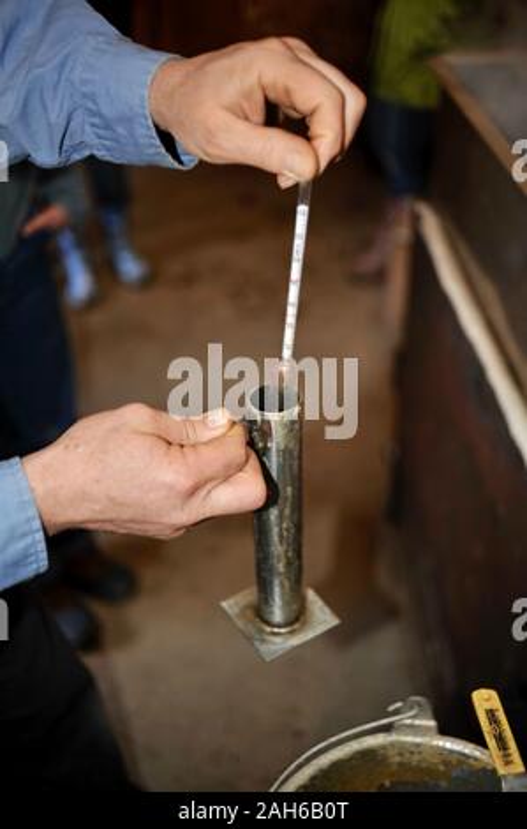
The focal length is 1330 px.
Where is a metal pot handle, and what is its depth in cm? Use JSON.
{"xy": [393, 722], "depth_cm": 113.4}
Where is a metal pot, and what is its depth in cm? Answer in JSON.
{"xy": [393, 759], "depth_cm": 112.5}
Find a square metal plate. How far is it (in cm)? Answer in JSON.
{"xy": [270, 637], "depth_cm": 119.5}
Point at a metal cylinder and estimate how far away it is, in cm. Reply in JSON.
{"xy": [279, 505], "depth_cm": 113.7}
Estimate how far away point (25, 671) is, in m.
1.385
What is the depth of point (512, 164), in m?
1.420
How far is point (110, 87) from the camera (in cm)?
124.1
